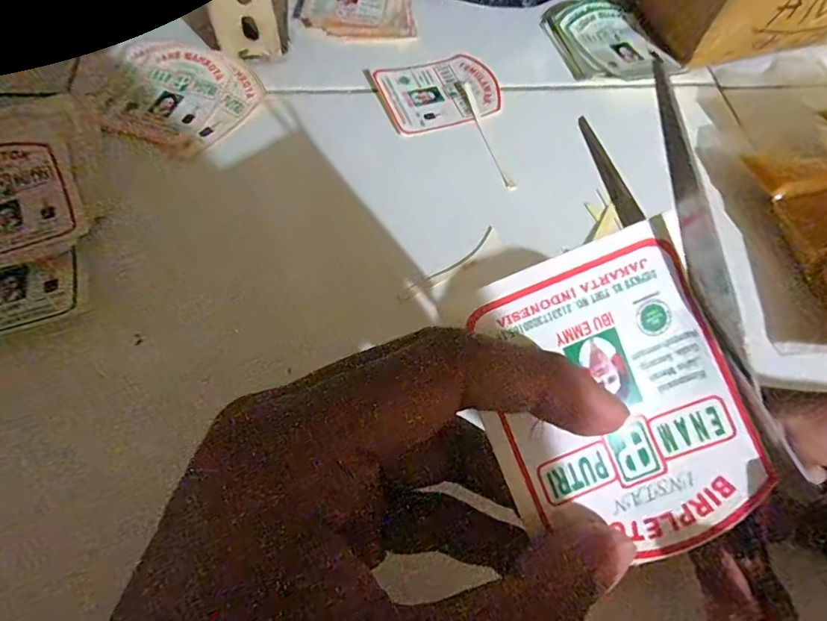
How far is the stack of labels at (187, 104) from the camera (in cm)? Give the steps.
Endpoints: (125, 95), (264, 95)
Physical span ~ 7.8 cm
Span in pixels = 264 - 125 = 139 px
Focal length ~ 480 px
Distance = focal length * physical span / span in pixels = 480 * 7.8 / 139 = 26.9 cm
